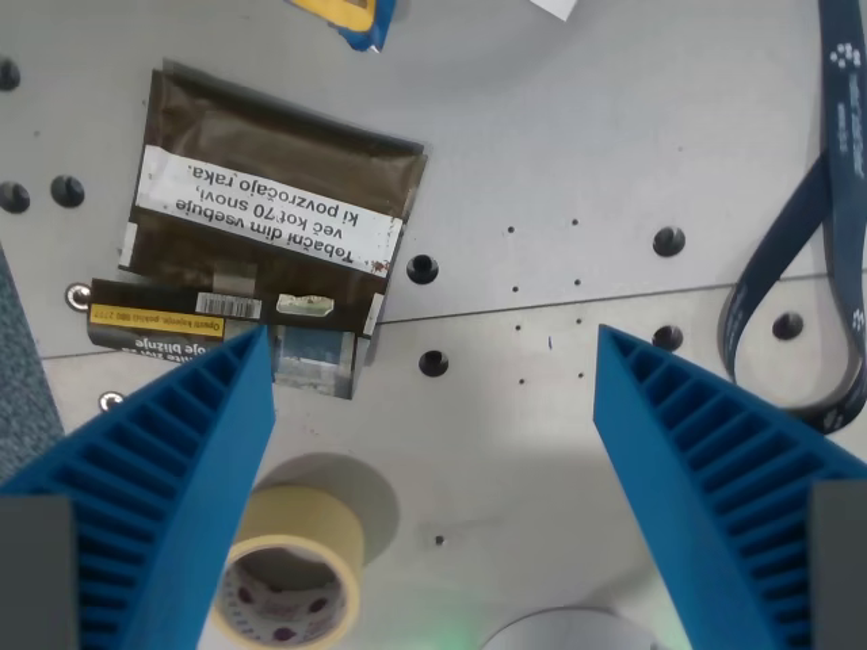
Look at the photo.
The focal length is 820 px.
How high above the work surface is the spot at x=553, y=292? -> The spot at x=553, y=292 is 0.0 centimetres above the work surface.
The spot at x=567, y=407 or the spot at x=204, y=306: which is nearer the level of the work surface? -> The one that's lower is the spot at x=567, y=407.
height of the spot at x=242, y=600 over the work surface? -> Measured up from the work surface, the spot at x=242, y=600 is at 3.1 centimetres.
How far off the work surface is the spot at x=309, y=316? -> The spot at x=309, y=316 is 2.1 centimetres above the work surface.
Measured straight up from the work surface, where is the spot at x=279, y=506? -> Measured up from the work surface, the spot at x=279, y=506 is at 2.6 centimetres.
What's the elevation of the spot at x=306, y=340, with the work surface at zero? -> Measured up from the work surface, the spot at x=306, y=340 is at 2.8 centimetres.
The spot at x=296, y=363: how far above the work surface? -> Relative to the work surface, the height of the spot at x=296, y=363 is 3.2 centimetres.
